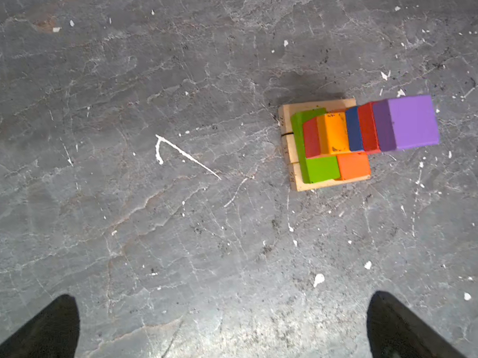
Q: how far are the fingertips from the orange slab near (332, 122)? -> 163 mm.
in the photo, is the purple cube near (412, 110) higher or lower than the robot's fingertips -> Higher.
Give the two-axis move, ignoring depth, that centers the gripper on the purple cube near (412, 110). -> Right 115 mm / up 24 mm.
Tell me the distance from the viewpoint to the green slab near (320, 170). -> 261 mm.
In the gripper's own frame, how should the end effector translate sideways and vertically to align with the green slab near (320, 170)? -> Right 87 mm / down 49 mm.
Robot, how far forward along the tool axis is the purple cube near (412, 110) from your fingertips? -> 106 mm.
